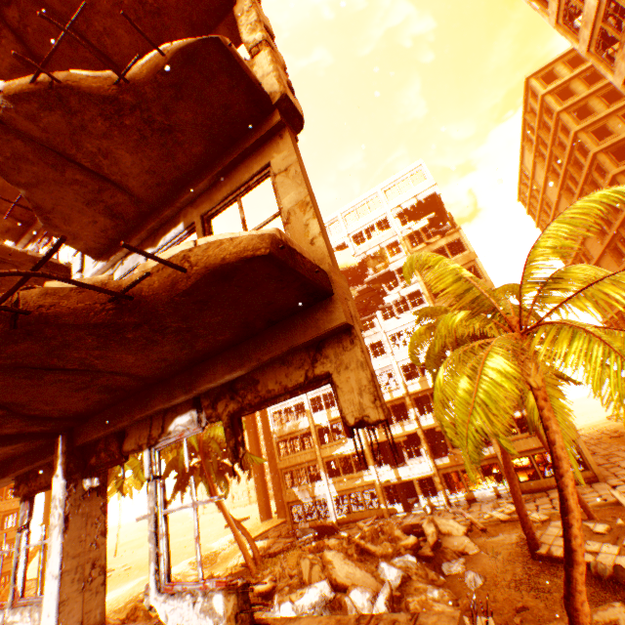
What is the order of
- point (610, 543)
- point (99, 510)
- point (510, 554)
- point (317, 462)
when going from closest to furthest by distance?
point (99, 510), point (610, 543), point (510, 554), point (317, 462)

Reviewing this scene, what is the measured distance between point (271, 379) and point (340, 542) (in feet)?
65.8

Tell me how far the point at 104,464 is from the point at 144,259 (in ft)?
10.6

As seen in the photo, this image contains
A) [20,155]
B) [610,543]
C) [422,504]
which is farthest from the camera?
[422,504]

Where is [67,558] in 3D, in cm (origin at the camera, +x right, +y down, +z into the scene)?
(-330, 331, 421)

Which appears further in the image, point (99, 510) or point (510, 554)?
point (510, 554)

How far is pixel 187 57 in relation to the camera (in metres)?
3.46

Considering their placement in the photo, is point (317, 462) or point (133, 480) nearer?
point (317, 462)

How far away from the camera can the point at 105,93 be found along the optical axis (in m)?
3.60

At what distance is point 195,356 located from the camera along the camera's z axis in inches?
141

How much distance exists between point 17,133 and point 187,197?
1967 millimetres

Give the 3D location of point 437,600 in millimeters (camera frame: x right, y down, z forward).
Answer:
(4317, 9972, 10836)

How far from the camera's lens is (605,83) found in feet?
98.9

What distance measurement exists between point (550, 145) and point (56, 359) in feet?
159

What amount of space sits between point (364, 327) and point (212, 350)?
3452 cm

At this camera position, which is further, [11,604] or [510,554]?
[510,554]

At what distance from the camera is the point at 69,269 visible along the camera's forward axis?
20.4 ft

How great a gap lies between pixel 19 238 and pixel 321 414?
27.2 metres

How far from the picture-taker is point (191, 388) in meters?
3.77

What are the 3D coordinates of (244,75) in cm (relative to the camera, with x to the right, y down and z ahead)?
(-82, -286, 377)

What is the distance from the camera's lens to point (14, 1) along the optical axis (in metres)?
4.86

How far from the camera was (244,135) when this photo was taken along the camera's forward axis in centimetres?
443

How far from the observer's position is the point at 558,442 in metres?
5.39
